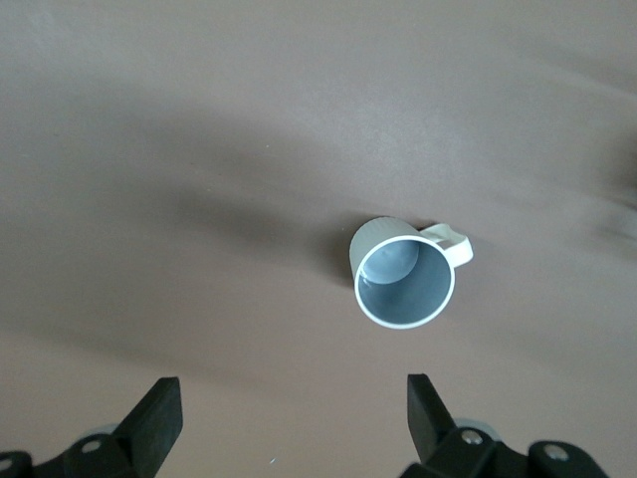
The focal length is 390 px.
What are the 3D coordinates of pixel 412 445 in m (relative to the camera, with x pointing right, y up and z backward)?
(0.112, -0.251, -0.468)

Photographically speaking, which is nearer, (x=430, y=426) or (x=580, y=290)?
(x=430, y=426)

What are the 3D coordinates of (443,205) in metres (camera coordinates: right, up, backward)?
(0.125, 0.036, -0.392)

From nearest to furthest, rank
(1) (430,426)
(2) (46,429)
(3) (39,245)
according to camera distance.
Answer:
(1) (430,426) < (3) (39,245) < (2) (46,429)

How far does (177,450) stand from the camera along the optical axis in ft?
1.538

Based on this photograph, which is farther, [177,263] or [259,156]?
[177,263]

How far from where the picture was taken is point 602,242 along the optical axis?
40.1cm

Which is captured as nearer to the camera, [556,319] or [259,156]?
[259,156]

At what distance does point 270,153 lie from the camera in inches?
14.88

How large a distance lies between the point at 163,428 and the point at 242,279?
0.927 feet

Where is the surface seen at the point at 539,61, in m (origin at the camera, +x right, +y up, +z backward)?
(0.204, 0.167, -0.356)

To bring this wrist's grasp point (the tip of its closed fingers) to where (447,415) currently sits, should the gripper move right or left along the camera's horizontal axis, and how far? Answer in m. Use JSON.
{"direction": "right", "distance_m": 0.049}

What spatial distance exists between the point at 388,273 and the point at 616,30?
12.04 inches

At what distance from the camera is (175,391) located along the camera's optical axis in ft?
0.474

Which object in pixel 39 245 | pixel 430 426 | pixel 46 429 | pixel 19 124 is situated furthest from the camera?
pixel 46 429

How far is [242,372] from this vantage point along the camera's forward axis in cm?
44.1

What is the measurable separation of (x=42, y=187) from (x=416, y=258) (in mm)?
387

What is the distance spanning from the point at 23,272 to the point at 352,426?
0.408 m

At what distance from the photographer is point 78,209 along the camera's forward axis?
0.392 m

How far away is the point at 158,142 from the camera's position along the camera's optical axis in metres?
0.375

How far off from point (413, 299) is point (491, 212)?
0.127 m

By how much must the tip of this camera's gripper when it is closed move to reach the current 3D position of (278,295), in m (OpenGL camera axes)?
(-0.035, 0.001, -0.253)

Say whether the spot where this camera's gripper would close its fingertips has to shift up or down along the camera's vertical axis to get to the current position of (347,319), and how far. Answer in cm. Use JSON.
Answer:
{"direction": "down", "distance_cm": 2.7}

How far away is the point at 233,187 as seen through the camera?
1.268 ft

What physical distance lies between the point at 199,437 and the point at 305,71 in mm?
432

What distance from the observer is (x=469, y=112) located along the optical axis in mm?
368

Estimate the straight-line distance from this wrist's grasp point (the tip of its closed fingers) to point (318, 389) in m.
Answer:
0.305
